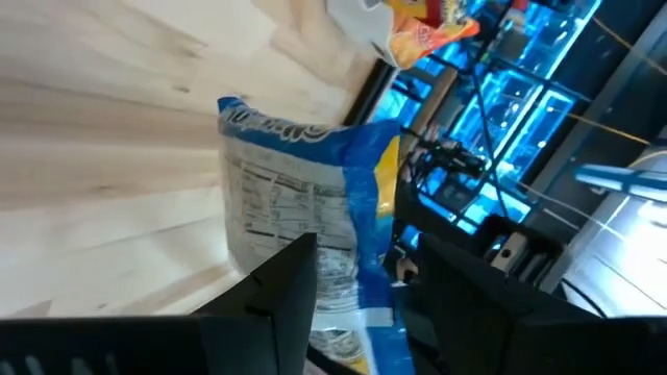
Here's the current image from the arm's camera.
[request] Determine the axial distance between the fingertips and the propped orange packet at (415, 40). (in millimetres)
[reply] Still 321 mm.
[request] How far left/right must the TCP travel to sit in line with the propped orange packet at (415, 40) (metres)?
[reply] For the propped orange packet at (415, 40): 0.078 m right.
